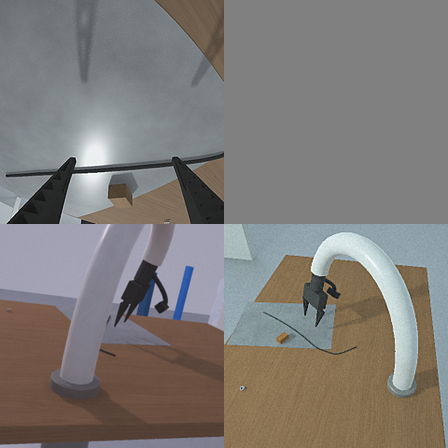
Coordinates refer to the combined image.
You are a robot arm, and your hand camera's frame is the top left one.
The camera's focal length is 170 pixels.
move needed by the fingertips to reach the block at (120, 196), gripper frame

The fingertips need to go 0.6cm to the left, 9.5cm down and 4.1cm forward.

